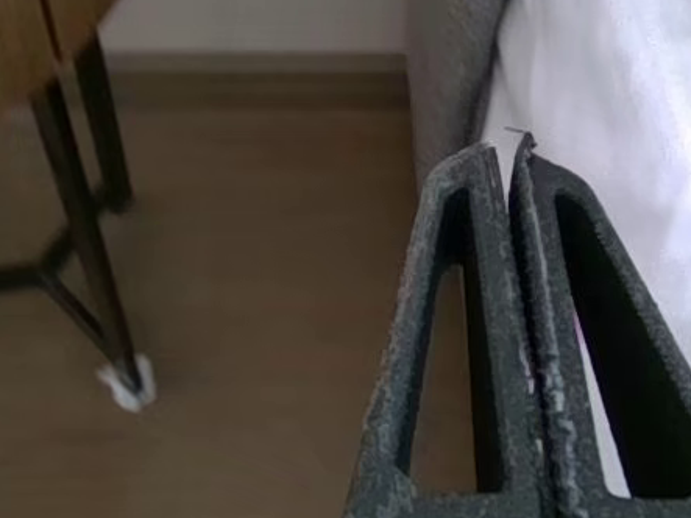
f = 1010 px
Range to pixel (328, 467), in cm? Approx. 86.0cm
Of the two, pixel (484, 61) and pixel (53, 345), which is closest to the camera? Pixel (484, 61)
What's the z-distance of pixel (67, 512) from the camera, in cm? Approx. 83.8cm
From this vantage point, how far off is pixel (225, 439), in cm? Approx. 87.2cm
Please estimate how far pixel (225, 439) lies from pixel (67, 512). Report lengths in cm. Approx. 13.6cm
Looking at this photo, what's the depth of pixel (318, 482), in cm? Approx. 84.9cm
